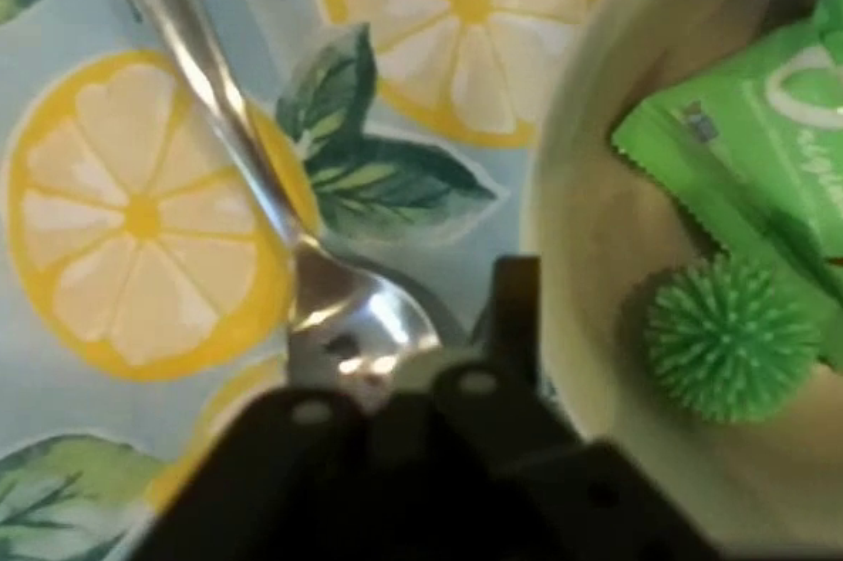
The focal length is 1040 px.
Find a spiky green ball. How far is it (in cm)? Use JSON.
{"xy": [728, 331], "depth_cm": 24.4}
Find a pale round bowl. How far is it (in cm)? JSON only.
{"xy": [842, 476], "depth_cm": 24.3}
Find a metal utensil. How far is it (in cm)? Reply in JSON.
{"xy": [361, 327], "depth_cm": 24.5}
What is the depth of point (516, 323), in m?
0.139
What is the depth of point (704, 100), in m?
0.240
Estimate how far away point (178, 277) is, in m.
0.260
